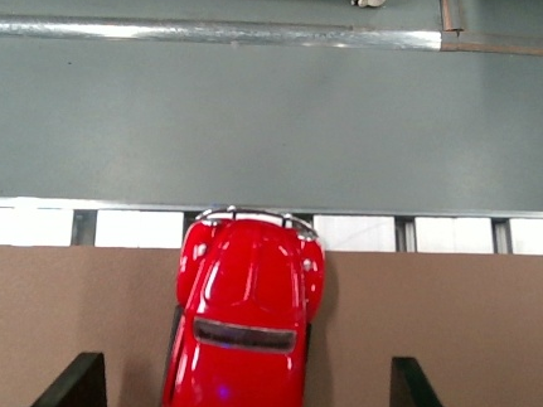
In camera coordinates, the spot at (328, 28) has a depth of 102.8 centimeters.
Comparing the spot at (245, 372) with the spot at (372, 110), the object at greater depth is the spot at (372, 110).
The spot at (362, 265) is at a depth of 18.0 centimeters.
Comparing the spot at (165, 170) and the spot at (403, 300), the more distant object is the spot at (165, 170).
